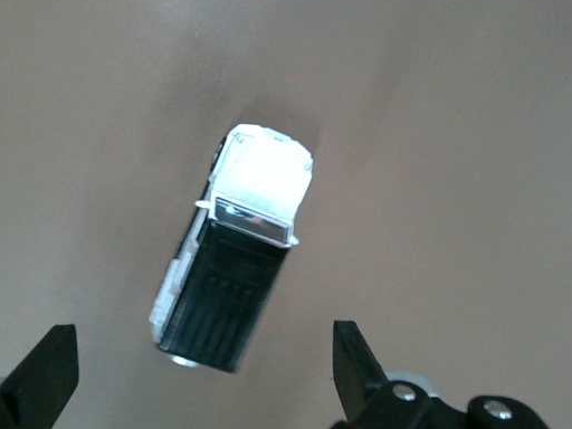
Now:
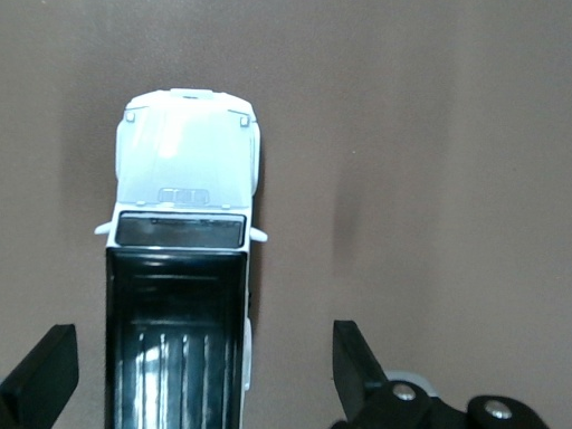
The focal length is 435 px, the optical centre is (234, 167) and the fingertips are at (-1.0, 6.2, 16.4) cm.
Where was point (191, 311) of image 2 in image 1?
[247, 271]
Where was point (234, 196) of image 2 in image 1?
[285, 210]
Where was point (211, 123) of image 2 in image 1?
[287, 161]
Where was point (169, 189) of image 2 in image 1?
[248, 193]
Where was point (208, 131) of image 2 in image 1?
[284, 165]
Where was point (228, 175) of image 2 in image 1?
[286, 197]
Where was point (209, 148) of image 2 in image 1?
[281, 176]
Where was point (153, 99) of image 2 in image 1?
[255, 132]
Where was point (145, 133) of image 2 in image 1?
[246, 152]
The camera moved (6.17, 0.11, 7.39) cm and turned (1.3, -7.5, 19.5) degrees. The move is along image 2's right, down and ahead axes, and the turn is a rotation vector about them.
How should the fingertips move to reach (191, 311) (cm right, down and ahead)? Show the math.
In image 1: (247, 271)
Lens distortion: small
With the camera's turn undone = (247, 271) rotated by (-1.3, 7.5, -19.5) degrees = (340, 263)
Shift in x = 340 − 191 = 149 px
Pixels from centre = 340 − 234 = 106 px
Depth = (focal length × move right − pixels from centre × move ahead) ÷ shift = (435 × 6.17 − 106 × 7.39) ÷ 149 = (2683.95 − 783.34) ÷ 149 = 1900.61 ÷ 149 = 12.8 cm
Right of the camera = (x − centre x) × depth ÷ focal length = (191 − 234) × 12.8 ÷ 435 = -1.3 cm
Down from the camera = (y − centre y) × depth ÷ focal length = (311 − 167) × 12.8 ÷ 435 = 4.2 cm
Offset = (right, down, depth) − fingertips = (-1.3, 4.2, 12.8) − (-1.0, 6.2, 16.4) = (-0.3, -2.0, -3.6) cm
Between the fingers? no
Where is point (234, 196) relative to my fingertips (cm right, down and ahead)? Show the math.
In image 1: (285, 210)
Lens distortion: small
With the camera's turn undone = (285, 210) rotated by (-1.3, 7.5, -19.5) degrees = (357, 191)
Shift in x = 357 − 234 = 123 px
Pixels from centre = 357 − 234 = 123 px
Depth = (focal length × move right − pixels from centre × move ahead) ÷ shift = (435 × 6.17 − 123 × 7.39) ÷ 123 = (2683.95 − 908.97) ÷ 123 = 1774.98 ÷ 123 = 14.4 cm
Right of the camera = (x − centre x) × depth ÷ focal length = (234 − 234) × 14.4 ÷ 435 = 0.0 cm
Down from the camera = (y − centre y) × depth ÷ focal length = (196 − 167) × 14.4 ÷ 435 = 1.0 cm
Offset = (right, down, depth) − fingertips = (0.0, 1.0, 14.4) − (-1.0, 6.2, 16.4) = (1.0, -5.2, -2.0) cm
Between the fingers? no
